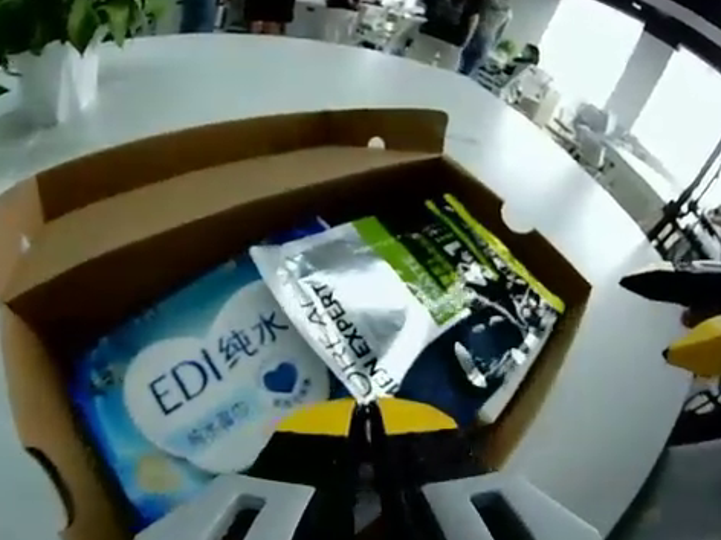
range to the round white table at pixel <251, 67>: 20.1 inches
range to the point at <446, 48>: 86.9 inches
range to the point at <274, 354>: 5.5 inches
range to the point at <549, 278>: 7.9 inches
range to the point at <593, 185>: 25.6 inches
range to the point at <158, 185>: 8.6 inches
